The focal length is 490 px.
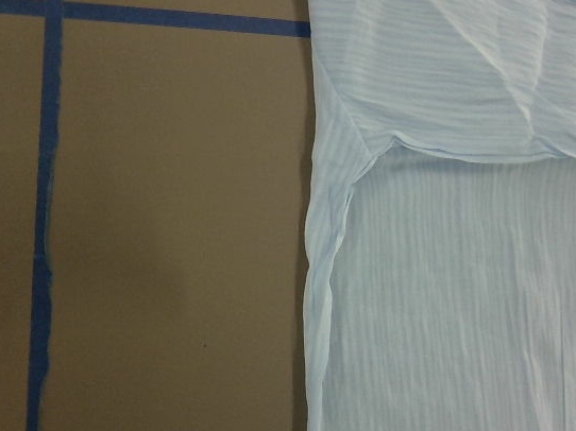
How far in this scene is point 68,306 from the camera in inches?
9.76

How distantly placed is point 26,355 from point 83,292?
41mm

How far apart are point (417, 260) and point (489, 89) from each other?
0.380ft

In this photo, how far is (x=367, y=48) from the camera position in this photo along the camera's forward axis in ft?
0.98

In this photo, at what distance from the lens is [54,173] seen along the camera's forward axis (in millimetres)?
254

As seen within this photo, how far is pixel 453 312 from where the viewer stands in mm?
293

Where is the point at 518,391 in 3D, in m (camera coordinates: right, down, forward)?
(0.136, 0.104, 0.296)

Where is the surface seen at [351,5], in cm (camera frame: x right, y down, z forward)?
(3.8, -12.7, 30.2)

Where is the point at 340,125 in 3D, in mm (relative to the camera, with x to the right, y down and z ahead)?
(30, -52, 287)

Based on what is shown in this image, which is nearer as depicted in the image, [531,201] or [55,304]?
[55,304]

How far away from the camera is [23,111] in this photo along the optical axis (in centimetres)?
25.4

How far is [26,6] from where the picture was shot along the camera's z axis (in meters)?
0.26

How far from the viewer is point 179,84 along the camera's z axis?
0.27 meters

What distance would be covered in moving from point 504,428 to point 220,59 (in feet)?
0.88

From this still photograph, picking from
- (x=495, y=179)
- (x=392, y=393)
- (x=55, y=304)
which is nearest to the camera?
(x=55, y=304)

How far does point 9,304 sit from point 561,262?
318 mm

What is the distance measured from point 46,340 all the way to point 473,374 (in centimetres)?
23.6

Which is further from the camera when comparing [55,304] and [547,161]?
[547,161]

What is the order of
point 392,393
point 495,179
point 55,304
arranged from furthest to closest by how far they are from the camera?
point 495,179, point 392,393, point 55,304

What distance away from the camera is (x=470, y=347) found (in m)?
0.29

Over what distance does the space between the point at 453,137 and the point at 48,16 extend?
24.0 centimetres

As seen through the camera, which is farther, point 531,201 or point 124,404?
point 531,201

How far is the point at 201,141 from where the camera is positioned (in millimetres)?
273
